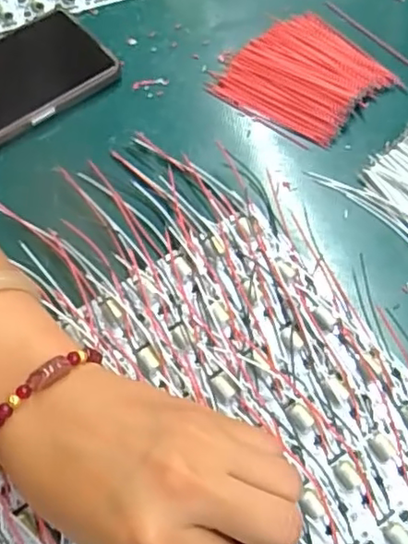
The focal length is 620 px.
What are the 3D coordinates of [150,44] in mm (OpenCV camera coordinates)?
(-37, -159, 443)

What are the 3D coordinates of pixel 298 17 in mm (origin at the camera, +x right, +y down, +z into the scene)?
(68, -181, 446)

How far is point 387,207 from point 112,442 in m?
0.221

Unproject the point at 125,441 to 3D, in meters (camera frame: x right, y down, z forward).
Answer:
(-0.030, 0.064, 0.230)

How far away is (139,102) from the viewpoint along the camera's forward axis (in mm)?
420

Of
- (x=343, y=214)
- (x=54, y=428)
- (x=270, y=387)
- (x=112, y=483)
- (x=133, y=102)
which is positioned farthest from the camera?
(x=133, y=102)

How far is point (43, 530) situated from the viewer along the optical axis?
0.280 metres

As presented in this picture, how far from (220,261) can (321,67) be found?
0.159 metres

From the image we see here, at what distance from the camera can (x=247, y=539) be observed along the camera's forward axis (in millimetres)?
225

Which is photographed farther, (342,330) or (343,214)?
(343,214)

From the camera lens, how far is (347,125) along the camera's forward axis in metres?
0.398

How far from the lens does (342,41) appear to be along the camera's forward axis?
428mm

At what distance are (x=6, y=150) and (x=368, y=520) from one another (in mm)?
302

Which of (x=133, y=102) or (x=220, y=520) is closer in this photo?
(x=220, y=520)

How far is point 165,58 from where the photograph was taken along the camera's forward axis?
1.430ft

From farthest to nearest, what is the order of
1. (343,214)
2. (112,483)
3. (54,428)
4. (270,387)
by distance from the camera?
(343,214) → (270,387) → (54,428) → (112,483)

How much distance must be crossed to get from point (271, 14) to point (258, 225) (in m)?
0.180

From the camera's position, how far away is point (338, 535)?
0.278 m

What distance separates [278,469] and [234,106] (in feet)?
0.835

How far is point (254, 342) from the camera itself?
32.6 cm

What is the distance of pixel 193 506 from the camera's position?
217mm

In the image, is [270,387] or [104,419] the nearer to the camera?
[104,419]

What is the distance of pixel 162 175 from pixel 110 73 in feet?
0.291
